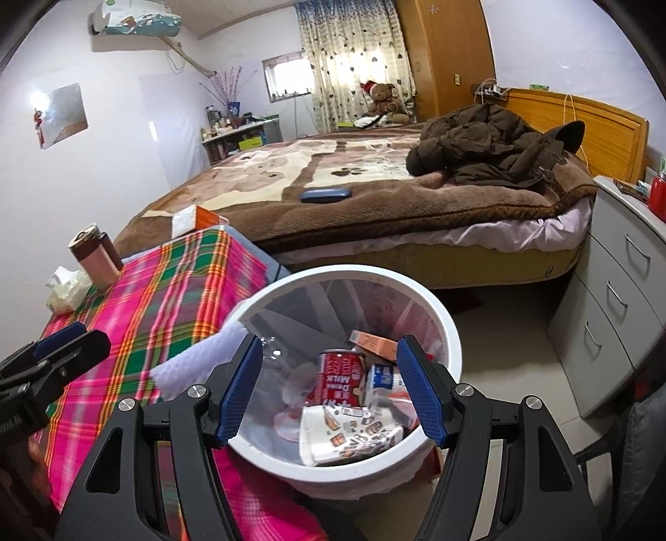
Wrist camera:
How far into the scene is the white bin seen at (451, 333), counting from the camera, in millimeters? 203 millimeters
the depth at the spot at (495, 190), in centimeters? 51.4 centimeters
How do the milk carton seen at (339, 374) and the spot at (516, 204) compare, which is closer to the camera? The milk carton seen at (339, 374)
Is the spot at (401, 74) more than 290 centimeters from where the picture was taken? No
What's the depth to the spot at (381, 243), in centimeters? 56.1 centimeters
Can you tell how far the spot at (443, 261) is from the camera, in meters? 0.565 meters
